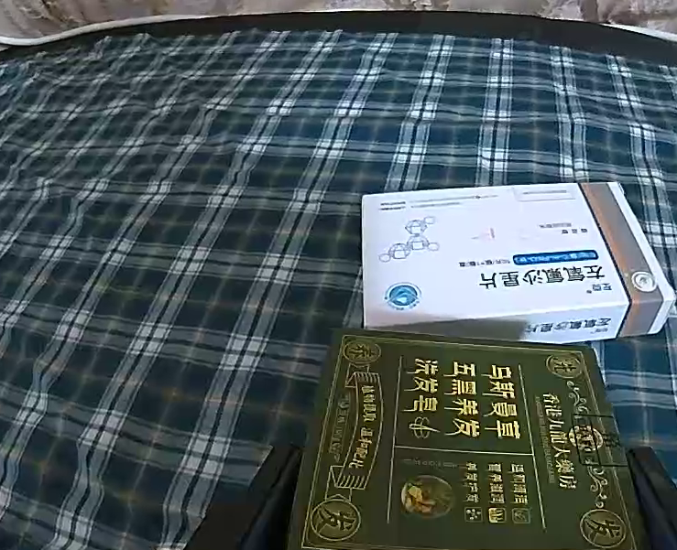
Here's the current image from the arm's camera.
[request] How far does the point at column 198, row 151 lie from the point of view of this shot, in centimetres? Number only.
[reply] 27.8
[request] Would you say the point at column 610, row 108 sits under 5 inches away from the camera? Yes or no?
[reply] No.
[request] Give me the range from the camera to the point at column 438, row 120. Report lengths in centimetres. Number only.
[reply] 27.6
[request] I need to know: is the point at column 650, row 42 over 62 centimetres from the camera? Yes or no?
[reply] No.
